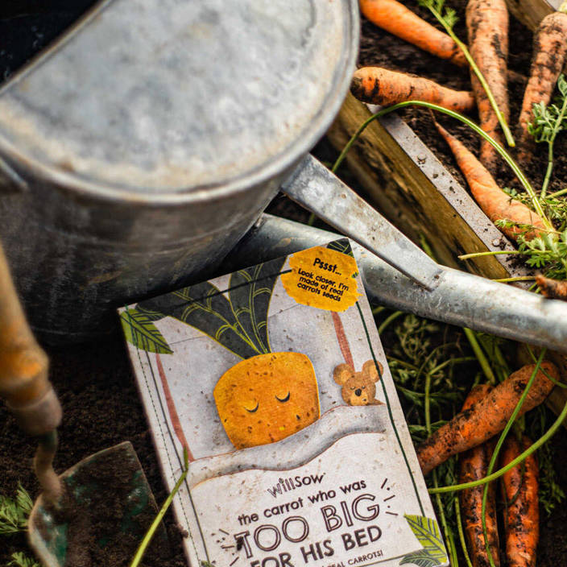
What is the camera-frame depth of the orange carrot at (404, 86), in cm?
64.1
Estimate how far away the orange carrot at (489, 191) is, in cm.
63.5
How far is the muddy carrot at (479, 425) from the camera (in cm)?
62.2
